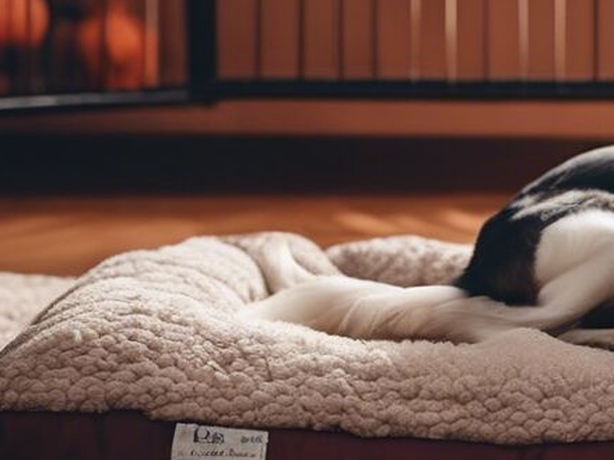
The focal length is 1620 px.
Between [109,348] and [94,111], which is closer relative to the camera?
[109,348]

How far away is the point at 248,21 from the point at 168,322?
3534 millimetres

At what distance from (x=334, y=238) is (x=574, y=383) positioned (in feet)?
6.39

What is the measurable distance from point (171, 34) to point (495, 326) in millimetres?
3336

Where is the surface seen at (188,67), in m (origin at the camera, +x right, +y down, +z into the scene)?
(-0.31, -0.44, 4.47)

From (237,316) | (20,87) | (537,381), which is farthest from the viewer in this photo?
(20,87)

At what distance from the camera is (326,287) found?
1.99 meters

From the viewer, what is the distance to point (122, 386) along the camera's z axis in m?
1.52

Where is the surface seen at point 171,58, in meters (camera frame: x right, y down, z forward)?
(-0.41, -0.53, 5.14)

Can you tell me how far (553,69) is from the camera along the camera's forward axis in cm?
475

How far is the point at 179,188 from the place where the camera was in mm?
4605

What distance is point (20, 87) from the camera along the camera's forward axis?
4698 mm

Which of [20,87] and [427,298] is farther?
[20,87]

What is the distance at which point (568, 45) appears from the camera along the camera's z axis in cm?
486

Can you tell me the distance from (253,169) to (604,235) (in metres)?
2.95

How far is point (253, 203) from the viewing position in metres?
4.19

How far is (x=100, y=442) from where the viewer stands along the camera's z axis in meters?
1.49

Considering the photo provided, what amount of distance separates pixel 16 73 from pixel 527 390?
3431mm

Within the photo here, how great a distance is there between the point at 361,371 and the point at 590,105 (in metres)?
3.38

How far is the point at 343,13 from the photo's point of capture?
16.3 ft

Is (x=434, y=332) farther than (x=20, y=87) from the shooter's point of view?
No

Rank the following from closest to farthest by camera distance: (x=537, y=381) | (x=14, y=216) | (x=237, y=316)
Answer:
(x=537, y=381) < (x=237, y=316) < (x=14, y=216)

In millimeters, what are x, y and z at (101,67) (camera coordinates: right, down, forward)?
(-582, -468, 4818)
